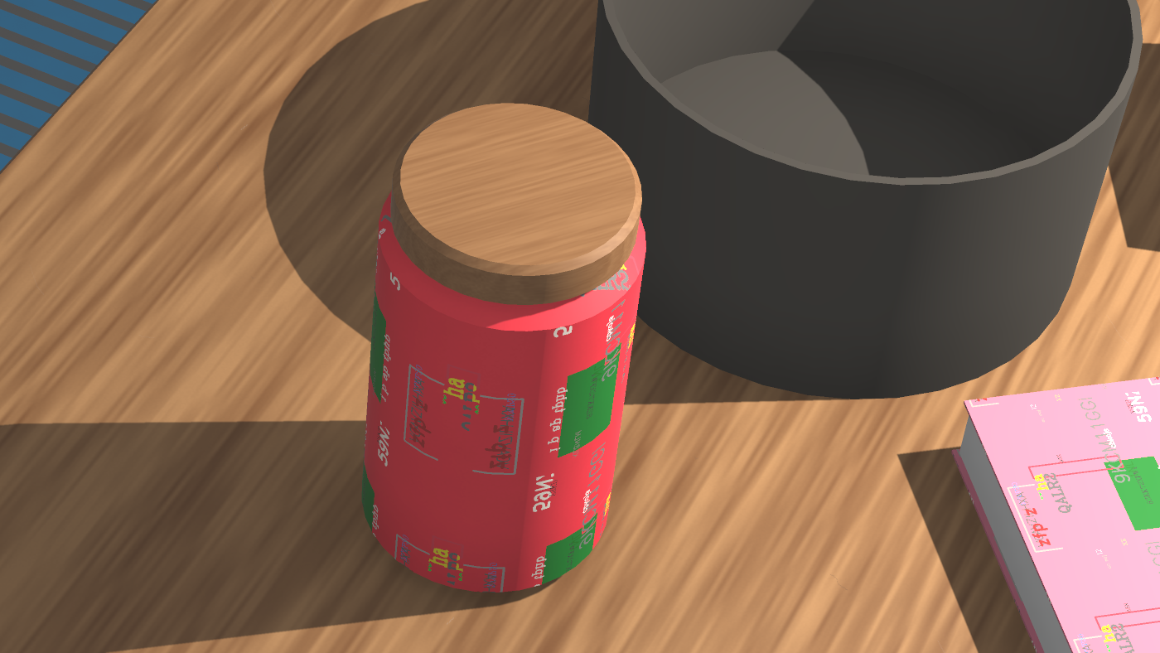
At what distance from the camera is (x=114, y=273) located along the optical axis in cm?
106.9

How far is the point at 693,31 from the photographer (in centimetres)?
114.4

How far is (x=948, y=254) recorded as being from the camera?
1016 millimetres

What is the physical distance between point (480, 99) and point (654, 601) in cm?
22.3

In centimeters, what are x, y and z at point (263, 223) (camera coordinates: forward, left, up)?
(109.1, 10.3, 3.3)

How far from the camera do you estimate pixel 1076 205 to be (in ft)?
3.41

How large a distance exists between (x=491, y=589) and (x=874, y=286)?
0.15 meters

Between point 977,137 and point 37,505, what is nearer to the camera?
point 37,505

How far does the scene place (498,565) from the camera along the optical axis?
3.198 ft

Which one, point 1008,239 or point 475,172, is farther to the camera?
point 1008,239

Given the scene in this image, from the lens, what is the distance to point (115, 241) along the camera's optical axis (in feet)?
3.54

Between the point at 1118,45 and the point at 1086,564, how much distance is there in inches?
7.06

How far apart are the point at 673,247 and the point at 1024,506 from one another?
13.6 cm

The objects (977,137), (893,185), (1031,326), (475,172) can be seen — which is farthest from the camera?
(977,137)

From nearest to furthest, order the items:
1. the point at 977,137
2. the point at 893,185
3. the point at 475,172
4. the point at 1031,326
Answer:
the point at 475,172
the point at 893,185
the point at 1031,326
the point at 977,137

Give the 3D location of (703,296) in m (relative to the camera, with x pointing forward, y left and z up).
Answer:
(1.046, -0.038, 0.009)

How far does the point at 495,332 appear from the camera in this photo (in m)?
0.91

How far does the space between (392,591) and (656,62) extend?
24.0 cm

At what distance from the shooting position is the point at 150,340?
105.0 cm

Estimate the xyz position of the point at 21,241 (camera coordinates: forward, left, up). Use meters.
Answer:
(1.075, 0.178, 0.027)

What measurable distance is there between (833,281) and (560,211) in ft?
0.46

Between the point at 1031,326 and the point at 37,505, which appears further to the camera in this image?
the point at 1031,326

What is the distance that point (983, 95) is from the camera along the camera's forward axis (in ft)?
3.79
